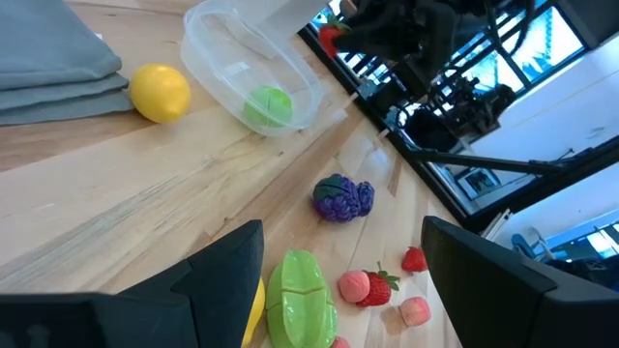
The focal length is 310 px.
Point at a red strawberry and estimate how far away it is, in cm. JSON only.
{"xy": [383, 283], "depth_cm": 31.2}
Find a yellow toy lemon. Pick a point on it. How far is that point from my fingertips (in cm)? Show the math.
Where the fingertips would meet: at (341, 232), depth ≈ 11.0 cm
Yellow toy lemon: at (160, 93), depth ≈ 23.1 cm
Ahead = object depth - fingertip depth = 23.1 - 11.0 = 12.1 cm
Right of the fingertips ≈ -12.3 cm
Down from the fingertips ≈ -8.2 cm
Total distance = √(ahead² + right² + down²) = √(12.1² + (-12.3)² + (-8.2)²) = 19.1 cm
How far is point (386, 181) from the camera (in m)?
0.572
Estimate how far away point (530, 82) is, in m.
4.063
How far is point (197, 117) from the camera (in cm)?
29.7
